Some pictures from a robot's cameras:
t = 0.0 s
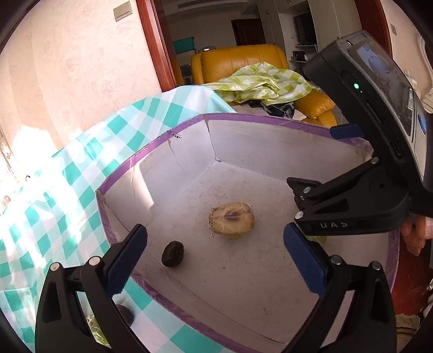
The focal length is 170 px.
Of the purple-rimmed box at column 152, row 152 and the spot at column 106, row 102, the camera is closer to the purple-rimmed box at column 152, row 152.
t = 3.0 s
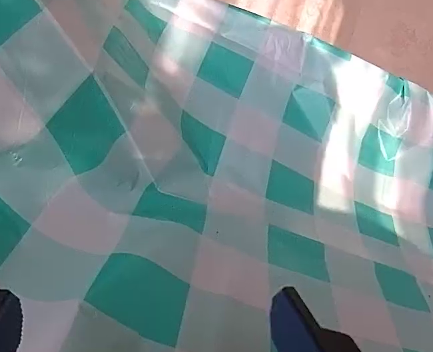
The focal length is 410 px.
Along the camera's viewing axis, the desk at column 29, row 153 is twenty-four centimetres out.
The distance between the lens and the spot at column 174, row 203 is thirty-four centimetres.
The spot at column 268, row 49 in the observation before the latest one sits one hundred five centimetres from the camera.
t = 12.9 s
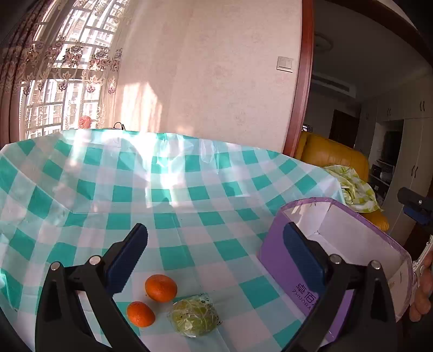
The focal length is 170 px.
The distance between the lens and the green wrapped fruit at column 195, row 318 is fourteen centimetres.
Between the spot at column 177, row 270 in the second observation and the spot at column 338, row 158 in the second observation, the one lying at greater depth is the spot at column 338, row 158 in the second observation.
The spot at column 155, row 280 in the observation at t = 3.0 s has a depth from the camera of twenty-five centimetres.
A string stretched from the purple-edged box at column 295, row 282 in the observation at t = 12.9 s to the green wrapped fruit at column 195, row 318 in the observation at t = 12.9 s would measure sixteen centimetres.
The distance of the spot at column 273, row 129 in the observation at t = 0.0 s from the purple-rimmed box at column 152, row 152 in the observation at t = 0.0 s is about twenty centimetres.
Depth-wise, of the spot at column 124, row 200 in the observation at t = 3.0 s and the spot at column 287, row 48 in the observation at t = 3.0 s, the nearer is the spot at column 124, row 200 in the observation at t = 3.0 s.
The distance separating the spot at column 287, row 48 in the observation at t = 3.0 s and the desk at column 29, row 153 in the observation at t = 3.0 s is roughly thirty-six centimetres.
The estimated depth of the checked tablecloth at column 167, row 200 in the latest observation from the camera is forty-five centimetres.
